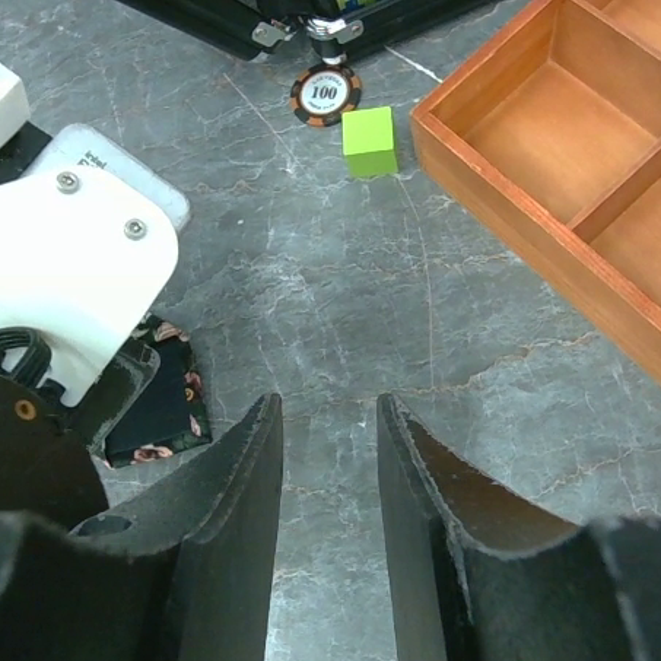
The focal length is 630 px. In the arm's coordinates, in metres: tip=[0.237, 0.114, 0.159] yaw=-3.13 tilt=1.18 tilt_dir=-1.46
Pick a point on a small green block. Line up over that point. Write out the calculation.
Small green block: at (371, 156)
Spot straight below the gripper: (404, 461)
Gap right in the picture ≈ -0.009 m
Gap up in the picture ≈ 0.147 m
Picture right, in the arm's axes = (cos(yaw), sin(yaw)) = (cos(-3.13), sin(-3.13)) = (-1.000, -0.012)
Picture up, in the arm's axes = (-sin(yaw), cos(yaw)) = (0.012, -1.000)
Move = gap right × picture right + gap up × picture up = -0.009 × (-1.000, -0.012) + 0.147 × (0.012, -1.000) = (0.011, -0.147) m
New position = tip + move = (0.237, 0.114) + (0.011, -0.147) = (0.248, -0.033) m
Length of the move = √(0.011² + (-0.147)²) = 0.147 m
Lined up to begin with (within 0.02 m)? 0.147 ≥ 0.02, so no
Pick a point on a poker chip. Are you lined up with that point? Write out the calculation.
Poker chip: at (327, 85)
Spot straight below the gripper: (404, 461)
Gap right in the picture ≈ -0.036 m
Gap up in the picture ≈ 0.204 m
Picture right, in the arm's axes = (cos(yaw), sin(yaw)) = (cos(-3.13), sin(-3.13)) = (-1.000, -0.012)
Picture up, in the arm's axes = (-sin(yaw), cos(yaw)) = (0.012, -1.000)
Move = gap right × picture right + gap up × picture up = -0.036 × (-1.000, -0.012) + 0.204 × (0.012, -1.000) = (0.038, -0.204) m
New position = tip + move = (0.237, 0.114) + (0.038, -0.204) = (0.275, -0.090) m
Length of the move = √(0.038² + (-0.204)²) = 0.208 m
Lined up (within 0.02 m)? 0.208 ≥ 0.02, so no
